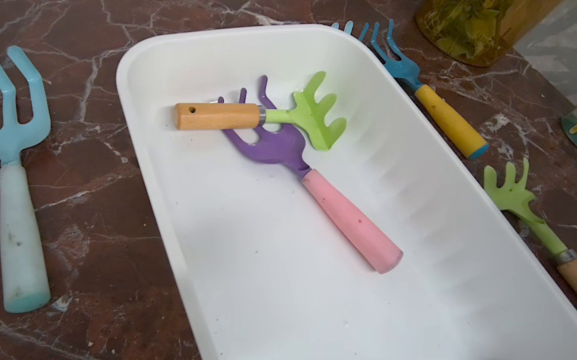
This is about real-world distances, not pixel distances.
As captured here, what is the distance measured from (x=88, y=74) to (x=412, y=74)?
1.304ft

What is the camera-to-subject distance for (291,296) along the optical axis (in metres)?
0.267

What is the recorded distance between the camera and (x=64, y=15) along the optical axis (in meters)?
0.338

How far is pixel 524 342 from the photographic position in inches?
11.22

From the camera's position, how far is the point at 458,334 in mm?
308

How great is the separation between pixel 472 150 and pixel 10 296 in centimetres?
46.0

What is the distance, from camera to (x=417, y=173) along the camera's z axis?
33.2 centimetres

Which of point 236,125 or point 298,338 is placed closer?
point 298,338

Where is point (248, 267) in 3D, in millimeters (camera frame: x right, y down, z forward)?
(-33, 65, 266)

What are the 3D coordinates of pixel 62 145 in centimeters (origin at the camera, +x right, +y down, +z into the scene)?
(-19.3, -2.8, 26.1)

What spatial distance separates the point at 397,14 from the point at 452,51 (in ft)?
0.325

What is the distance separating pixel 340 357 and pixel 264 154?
0.559ft

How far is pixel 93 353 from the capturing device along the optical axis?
0.197m

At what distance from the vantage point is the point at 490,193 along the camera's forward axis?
0.406m

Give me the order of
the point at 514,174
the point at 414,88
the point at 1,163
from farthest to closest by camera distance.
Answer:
the point at 414,88, the point at 514,174, the point at 1,163

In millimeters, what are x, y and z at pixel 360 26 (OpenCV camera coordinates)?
(100, -211, 531)

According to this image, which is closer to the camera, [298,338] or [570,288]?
[298,338]

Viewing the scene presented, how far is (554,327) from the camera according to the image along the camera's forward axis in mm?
270

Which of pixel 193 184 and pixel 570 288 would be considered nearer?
pixel 193 184

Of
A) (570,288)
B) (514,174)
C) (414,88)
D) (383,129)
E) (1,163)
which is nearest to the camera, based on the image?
(1,163)

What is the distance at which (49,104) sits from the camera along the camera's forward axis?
276 mm

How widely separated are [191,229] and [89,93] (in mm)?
164

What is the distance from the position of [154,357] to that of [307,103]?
27.2 centimetres
